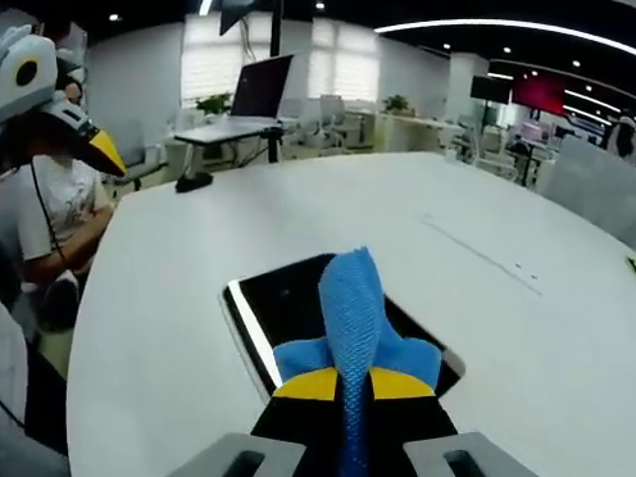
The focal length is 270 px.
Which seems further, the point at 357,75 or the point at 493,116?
the point at 357,75

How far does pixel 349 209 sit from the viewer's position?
499 millimetres

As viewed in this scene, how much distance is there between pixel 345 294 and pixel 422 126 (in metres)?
4.149

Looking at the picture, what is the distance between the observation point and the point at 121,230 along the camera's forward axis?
0.434 meters

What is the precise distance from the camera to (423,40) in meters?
4.544

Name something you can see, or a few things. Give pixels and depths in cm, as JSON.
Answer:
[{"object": "blue cloth", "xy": [357, 307], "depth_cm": 12.3}]

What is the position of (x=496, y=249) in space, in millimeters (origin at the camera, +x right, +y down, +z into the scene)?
(298, 16, 381)

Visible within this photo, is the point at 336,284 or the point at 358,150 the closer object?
the point at 336,284

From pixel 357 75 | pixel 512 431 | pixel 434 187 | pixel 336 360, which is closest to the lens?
pixel 336 360

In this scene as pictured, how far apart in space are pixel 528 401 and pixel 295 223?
0.404 meters

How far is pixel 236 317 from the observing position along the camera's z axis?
25.7cm

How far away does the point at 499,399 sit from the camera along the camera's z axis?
0.164 m

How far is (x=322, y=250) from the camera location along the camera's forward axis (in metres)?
0.375

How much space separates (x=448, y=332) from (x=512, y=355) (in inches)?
3.02

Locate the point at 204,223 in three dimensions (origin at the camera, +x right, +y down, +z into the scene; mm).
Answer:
(-200, -27, 446)

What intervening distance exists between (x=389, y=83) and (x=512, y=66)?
3.154 metres

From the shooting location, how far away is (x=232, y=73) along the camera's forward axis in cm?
382.1

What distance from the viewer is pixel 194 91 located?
367.7cm
